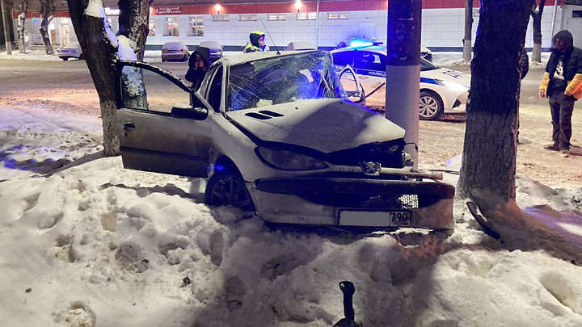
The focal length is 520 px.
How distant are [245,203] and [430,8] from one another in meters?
31.7

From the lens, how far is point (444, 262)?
3.97 metres

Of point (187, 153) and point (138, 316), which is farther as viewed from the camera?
point (187, 153)

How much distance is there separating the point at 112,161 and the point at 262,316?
4.51 meters

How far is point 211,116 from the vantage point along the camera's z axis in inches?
202

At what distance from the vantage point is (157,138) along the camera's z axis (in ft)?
18.4

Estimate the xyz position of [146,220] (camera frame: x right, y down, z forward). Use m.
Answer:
(-1.31, 0.52, 4.66)

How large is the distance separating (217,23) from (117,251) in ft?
124

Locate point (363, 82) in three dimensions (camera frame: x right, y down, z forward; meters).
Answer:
(1.68, -1.88, 12.01)

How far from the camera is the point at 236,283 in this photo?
3.91 meters

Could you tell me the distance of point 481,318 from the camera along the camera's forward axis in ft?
11.0

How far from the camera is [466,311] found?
3.42m

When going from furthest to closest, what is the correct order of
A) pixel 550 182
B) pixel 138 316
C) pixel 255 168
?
pixel 550 182
pixel 255 168
pixel 138 316

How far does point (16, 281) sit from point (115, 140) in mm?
3897

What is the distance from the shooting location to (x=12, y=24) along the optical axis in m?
49.2

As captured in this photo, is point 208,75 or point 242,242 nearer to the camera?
point 242,242

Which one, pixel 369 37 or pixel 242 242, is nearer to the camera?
pixel 242 242

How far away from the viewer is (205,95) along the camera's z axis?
550cm

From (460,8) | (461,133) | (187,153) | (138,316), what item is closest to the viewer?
(138,316)

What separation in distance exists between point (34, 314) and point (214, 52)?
2782 centimetres

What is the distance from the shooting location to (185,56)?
1262 inches

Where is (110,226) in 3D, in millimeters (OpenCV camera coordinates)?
(-1655, 577, 4723)

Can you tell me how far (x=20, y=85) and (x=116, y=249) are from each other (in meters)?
17.6
